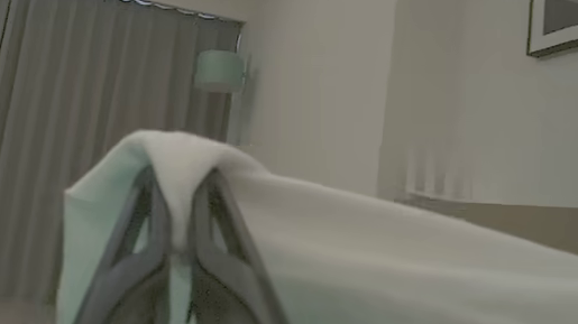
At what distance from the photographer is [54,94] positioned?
3306mm

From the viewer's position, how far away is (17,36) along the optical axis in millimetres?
3229

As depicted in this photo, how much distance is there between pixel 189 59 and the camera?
369.0 centimetres

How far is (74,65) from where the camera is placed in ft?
11.054

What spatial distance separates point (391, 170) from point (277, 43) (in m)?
1.417

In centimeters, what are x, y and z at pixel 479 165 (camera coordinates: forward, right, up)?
(187.4, 58.9, -0.8)

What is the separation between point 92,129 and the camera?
3397mm

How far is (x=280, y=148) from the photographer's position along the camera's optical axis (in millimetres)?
2789

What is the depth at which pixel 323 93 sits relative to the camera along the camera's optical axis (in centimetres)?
241.2

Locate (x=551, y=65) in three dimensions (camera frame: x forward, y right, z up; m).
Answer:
(1.683, 0.724, 0.274)

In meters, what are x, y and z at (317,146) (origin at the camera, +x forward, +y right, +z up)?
(2.389, 0.111, 0.069)

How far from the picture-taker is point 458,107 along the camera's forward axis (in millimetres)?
2027

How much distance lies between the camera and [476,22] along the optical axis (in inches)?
78.73

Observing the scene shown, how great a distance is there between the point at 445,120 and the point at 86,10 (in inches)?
97.67

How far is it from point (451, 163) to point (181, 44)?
2278 millimetres
